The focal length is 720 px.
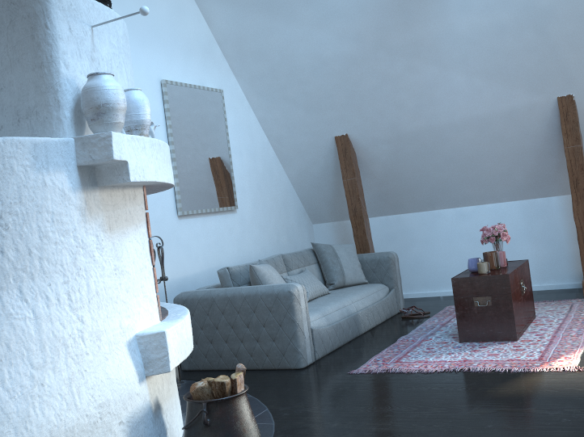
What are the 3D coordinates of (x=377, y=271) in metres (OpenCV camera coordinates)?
(0.85, 0.53, 7.16)

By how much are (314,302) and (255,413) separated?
6.62 feet

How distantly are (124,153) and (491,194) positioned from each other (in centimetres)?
516

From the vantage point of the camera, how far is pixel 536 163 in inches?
280

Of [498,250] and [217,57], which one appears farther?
[217,57]

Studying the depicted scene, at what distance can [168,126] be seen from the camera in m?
6.17

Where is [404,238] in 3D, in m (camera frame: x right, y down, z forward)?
(1.27, 0.23, 8.09)

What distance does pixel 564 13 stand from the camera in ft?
19.5

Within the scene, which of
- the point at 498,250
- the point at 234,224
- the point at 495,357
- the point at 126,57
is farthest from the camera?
the point at 234,224

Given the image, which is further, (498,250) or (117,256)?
(498,250)

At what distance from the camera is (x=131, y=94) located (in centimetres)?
347

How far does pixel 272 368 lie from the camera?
5.28m

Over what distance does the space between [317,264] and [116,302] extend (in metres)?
3.84

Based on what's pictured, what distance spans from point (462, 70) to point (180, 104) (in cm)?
259

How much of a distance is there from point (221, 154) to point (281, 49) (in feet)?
3.89

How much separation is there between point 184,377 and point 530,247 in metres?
3.99

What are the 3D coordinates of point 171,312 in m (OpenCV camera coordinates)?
(-0.69, 0.54, 4.11)

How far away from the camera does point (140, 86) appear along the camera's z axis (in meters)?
5.93

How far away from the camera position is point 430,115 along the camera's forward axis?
704 centimetres

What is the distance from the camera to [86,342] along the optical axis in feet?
10.1

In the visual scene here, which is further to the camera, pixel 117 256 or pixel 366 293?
pixel 366 293

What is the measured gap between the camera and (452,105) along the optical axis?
22.6 ft

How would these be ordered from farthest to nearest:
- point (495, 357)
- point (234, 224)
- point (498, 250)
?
point (234, 224) → point (498, 250) → point (495, 357)
